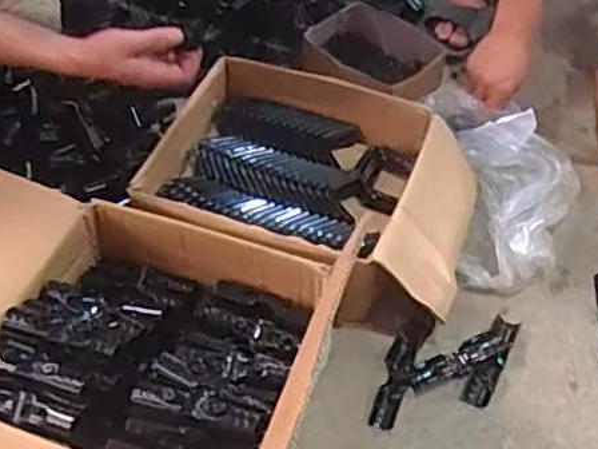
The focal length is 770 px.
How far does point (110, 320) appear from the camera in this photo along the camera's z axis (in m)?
0.845

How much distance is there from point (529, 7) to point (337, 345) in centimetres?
55.4

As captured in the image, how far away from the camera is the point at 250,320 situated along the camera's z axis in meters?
0.879

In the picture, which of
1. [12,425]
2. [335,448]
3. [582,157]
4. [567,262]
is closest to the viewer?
[12,425]

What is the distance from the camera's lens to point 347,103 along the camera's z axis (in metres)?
1.101

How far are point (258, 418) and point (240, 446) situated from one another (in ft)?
0.100

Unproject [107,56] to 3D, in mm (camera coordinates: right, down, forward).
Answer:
(-217, -189, 867)

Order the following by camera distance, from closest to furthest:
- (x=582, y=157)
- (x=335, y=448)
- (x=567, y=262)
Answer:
(x=335, y=448) < (x=567, y=262) < (x=582, y=157)

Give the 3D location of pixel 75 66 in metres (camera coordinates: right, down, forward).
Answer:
(-0.255, -0.180, 0.873)

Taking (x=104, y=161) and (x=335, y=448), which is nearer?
(x=335, y=448)

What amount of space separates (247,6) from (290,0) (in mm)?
74

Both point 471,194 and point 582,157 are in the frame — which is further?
point 582,157

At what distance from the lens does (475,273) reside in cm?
100.9

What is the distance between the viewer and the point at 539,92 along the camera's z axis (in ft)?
4.102

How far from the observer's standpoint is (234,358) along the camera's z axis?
0.821 m

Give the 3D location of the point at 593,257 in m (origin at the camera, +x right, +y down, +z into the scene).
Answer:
(0.403, 0.045, 1.057)

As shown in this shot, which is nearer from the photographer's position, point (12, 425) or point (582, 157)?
point (12, 425)

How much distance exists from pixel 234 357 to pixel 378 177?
1.200 ft

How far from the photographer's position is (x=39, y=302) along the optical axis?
2.752ft

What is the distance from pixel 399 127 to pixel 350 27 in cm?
25.6

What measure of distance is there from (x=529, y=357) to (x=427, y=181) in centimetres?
25.0

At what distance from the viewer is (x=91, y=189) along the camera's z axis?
1.007m

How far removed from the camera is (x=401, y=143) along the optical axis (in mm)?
1096
